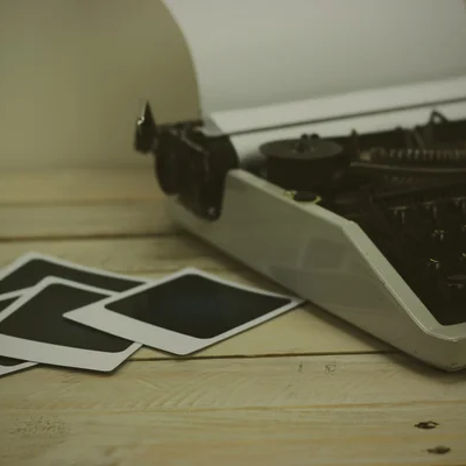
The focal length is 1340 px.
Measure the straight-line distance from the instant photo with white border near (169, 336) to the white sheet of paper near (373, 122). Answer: About 0.229 meters
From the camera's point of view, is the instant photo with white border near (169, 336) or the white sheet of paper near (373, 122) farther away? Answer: The white sheet of paper
